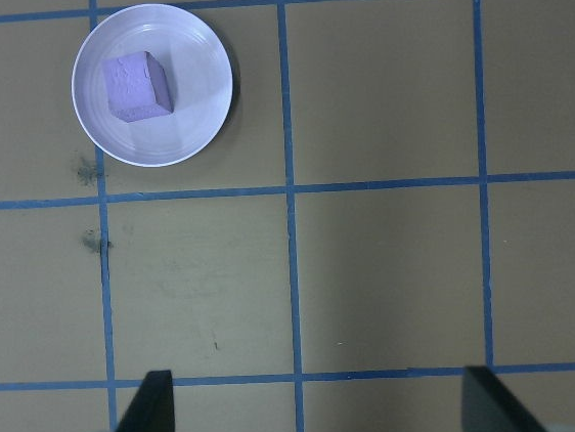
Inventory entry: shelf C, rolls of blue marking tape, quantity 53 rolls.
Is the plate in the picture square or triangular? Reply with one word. Round
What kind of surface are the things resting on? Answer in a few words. A tan surface with blue grid lines
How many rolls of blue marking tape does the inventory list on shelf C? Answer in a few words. 53 rolls
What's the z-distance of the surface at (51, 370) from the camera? 24.0 inches from the camera.
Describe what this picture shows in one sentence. A purple block sits on a pale round plate on a tan surface marked with a blue grid, with dark gripper parts showing at the bottom edge.
